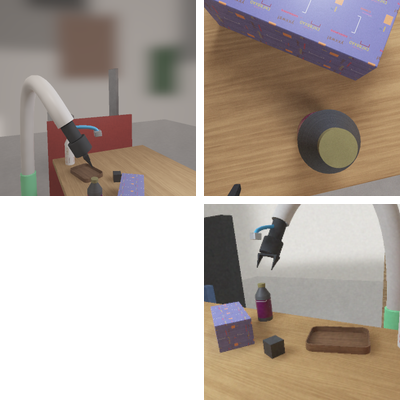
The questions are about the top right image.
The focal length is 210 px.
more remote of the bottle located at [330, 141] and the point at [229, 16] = point at [229, 16]
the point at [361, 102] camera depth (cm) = 31.9
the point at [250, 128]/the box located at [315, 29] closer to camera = box located at [315, 29]
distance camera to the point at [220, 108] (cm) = 31.3
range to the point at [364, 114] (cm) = 31.8
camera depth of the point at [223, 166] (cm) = 30.6
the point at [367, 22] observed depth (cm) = 23.8
